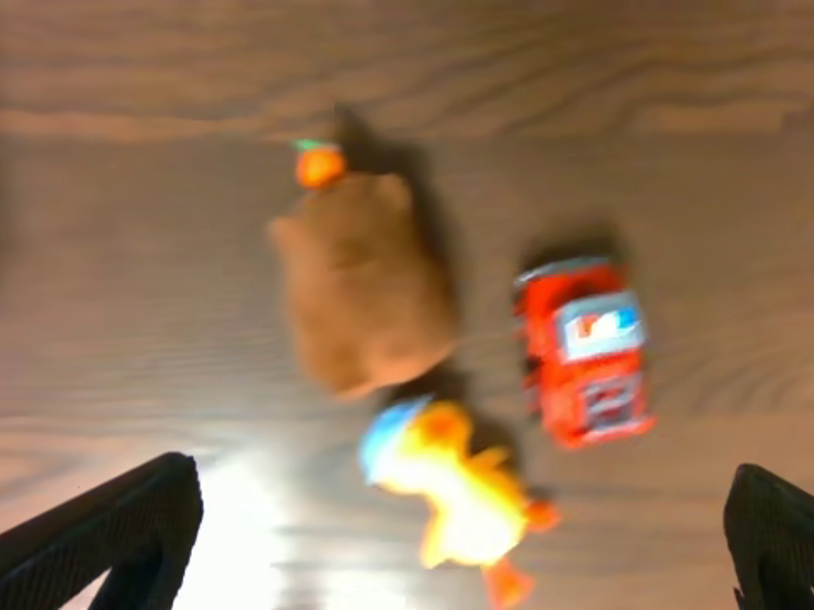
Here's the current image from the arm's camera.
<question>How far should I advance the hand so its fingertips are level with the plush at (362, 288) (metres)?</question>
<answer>Approximately 0.170 metres.</answer>
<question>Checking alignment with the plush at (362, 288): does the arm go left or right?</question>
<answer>Left, judging by the image.</answer>
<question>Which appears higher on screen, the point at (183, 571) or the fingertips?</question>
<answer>The fingertips are higher in the image.</answer>
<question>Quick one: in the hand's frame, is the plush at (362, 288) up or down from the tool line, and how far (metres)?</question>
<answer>Move 0.032 metres down.</answer>
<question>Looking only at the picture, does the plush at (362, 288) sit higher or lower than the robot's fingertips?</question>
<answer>The plush at (362, 288) is higher in the picture.</answer>
